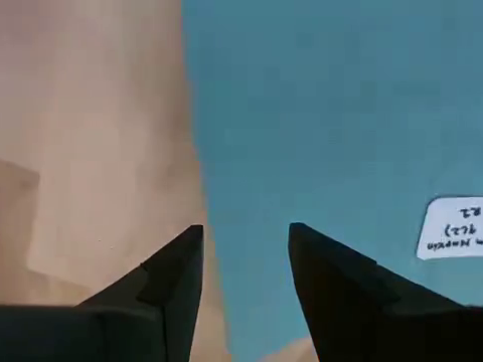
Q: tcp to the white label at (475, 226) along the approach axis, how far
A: 4.2 centimetres
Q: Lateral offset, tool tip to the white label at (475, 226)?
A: right 11.3 centimetres
